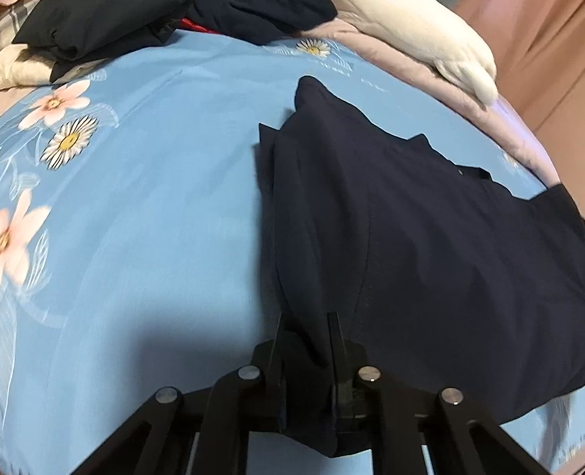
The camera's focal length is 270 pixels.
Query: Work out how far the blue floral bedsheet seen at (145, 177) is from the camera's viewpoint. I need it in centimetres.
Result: The depth is 18 cm.
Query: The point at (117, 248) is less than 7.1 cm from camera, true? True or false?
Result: False
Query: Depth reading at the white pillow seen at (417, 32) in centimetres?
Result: 45 cm or so.
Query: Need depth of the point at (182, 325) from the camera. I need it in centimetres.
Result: It's roughly 14 cm from the lens.
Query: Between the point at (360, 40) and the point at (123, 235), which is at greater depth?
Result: Looks like the point at (360, 40).
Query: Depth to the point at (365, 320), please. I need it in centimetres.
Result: I'd estimate 15 cm.
